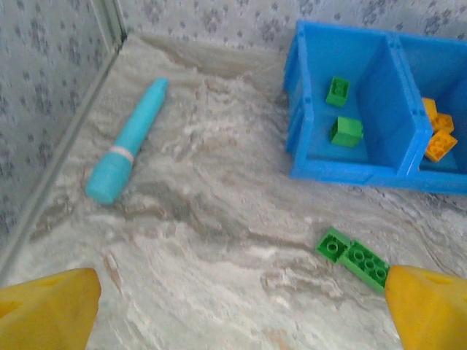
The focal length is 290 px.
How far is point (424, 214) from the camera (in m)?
0.423
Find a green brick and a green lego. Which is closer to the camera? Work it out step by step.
Green brick: at (331, 247), depth: about 37.1 cm
Green lego: at (338, 94), depth: about 49.8 cm
Compare the depths: 37.1 < 49.8
Answer: green brick
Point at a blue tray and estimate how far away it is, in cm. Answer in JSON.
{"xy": [391, 69], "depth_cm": 42.2}
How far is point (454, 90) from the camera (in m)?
0.493
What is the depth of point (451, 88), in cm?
49.8
